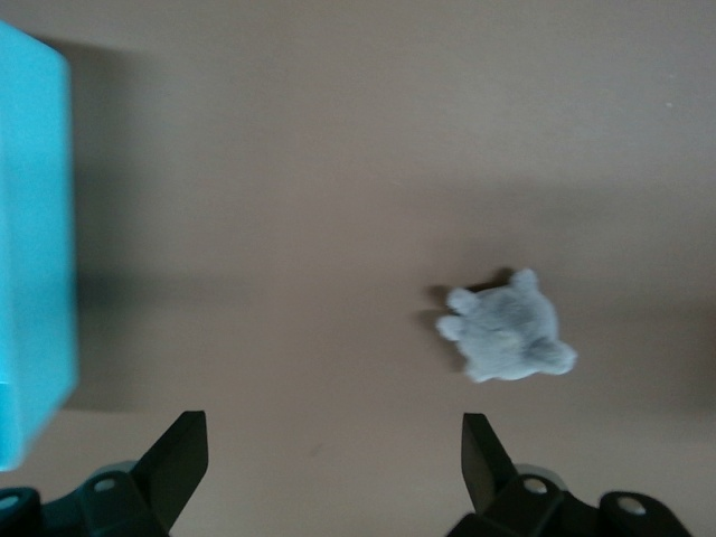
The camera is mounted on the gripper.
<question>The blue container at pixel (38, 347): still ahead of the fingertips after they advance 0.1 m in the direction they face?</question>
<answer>yes</answer>
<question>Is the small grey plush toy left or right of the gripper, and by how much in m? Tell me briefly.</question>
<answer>Just about 0.137 m to the right.</answer>
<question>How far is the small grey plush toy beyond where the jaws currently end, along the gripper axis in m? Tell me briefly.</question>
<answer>0.221 m from the fingertips.</answer>
